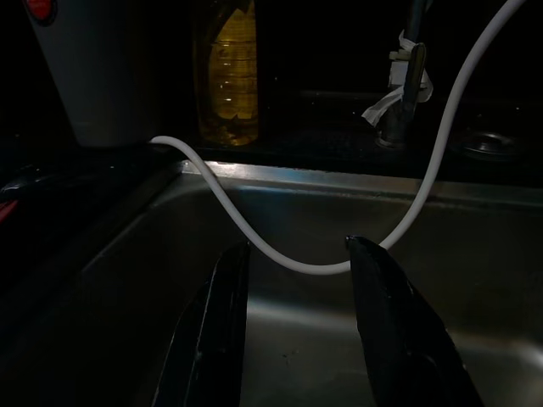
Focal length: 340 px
Is pixel x=353, y=143 further away from the camera than pixel x=195, y=359? Answer: yes
How far is pixel x=397, y=349 from me, looking through this camera, in cm? Answer: approx. 6.8 cm
Tell me how far it is between pixel x=353, y=143 and pixel x=397, y=349. [cm] Answer: approx. 36.8 cm
